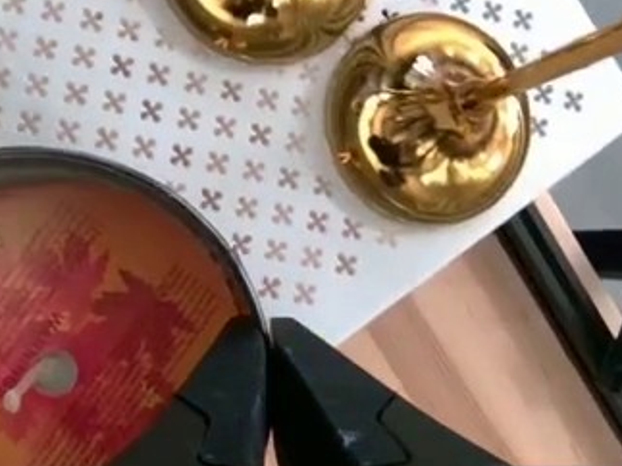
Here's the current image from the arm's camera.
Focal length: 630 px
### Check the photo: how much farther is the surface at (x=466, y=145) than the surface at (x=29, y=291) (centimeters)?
Around 8.5 centimetres

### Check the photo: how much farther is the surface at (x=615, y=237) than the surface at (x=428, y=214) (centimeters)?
Around 23.1 centimetres

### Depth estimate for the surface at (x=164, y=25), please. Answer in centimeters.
Around 18.2 centimetres

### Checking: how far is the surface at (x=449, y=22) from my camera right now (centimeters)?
Around 20.1 centimetres

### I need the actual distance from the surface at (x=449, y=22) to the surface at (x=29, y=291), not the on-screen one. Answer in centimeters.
Around 15.1 centimetres

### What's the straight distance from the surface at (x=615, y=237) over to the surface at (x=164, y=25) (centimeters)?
Around 34.7 centimetres

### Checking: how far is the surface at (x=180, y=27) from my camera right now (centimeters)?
Around 18.3 centimetres

